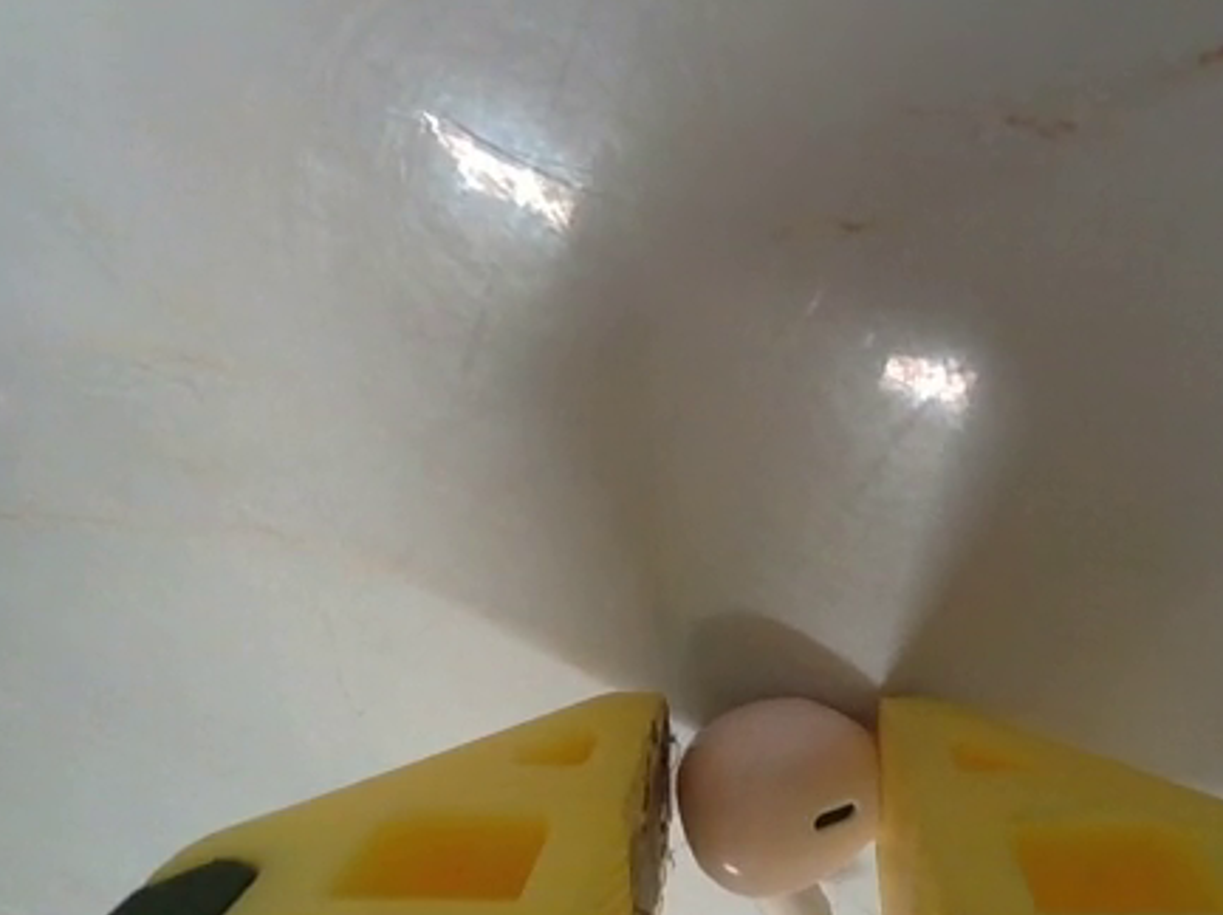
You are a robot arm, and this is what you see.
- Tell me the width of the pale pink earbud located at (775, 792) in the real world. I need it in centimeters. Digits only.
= 1.7
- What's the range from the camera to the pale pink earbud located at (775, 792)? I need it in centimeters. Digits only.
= 8.5
